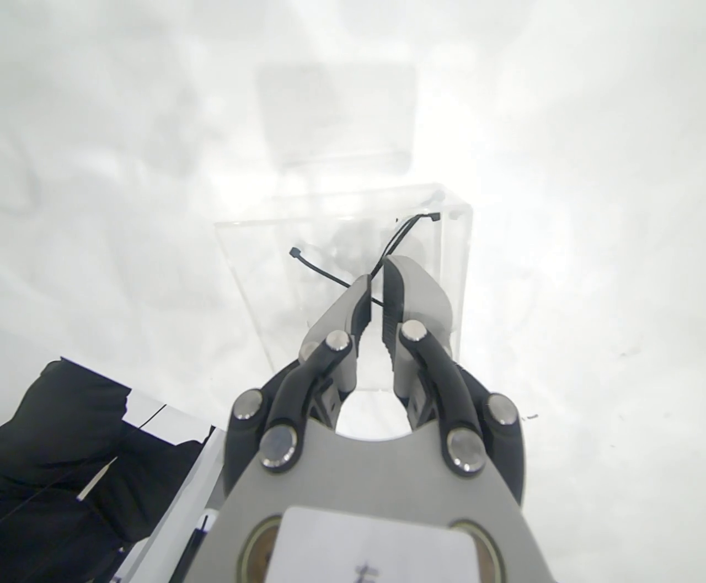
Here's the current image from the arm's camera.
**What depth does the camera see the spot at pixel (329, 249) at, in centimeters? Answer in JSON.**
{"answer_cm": 13.4}

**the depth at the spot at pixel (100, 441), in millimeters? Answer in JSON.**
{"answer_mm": 576}

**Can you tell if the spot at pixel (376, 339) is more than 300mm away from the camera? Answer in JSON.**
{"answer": false}

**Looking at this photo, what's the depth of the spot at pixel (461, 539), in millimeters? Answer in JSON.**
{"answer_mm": 45}

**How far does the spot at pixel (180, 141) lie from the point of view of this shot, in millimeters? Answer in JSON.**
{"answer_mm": 115}

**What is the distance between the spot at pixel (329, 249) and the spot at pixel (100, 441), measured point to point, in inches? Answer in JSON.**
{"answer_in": 34.1}

